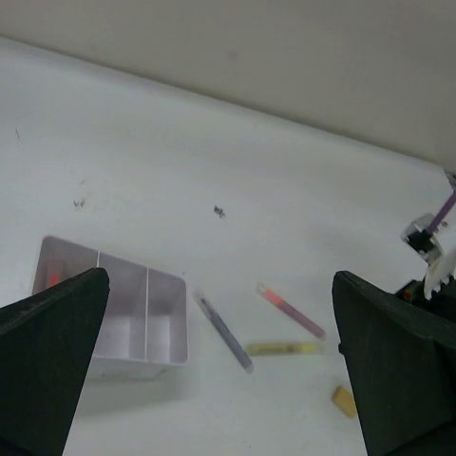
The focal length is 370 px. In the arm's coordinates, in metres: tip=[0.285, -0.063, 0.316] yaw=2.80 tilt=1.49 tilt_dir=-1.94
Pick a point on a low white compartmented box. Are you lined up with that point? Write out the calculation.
Low white compartmented box: pixel (167, 318)
Where the gripper would land if it went straight down: (111, 402)
Offset right in the picture ≈ 0.047 m
Offset up in the picture ≈ 0.096 m
Picture right, in the arm's axes = (cos(yaw), sin(yaw)) = (cos(2.80), sin(2.80)) = (-0.942, 0.335)
Picture up, in the arm's axes = (-sin(yaw), cos(yaw)) = (-0.335, -0.942)
Move = offset right × picture right + offset up × picture up = 0.047 × (-0.942, 0.335) + 0.096 × (-0.335, -0.942) = (-0.076, -0.075) m
New position = tip + move = (0.285, -0.063) + (-0.076, -0.075) = (0.209, -0.138) m
Distance to move = √((-0.076)² + (-0.075)²) = 0.107 m
Lined up (within 0.02 m)? 0.107 ≥ 0.02, so no
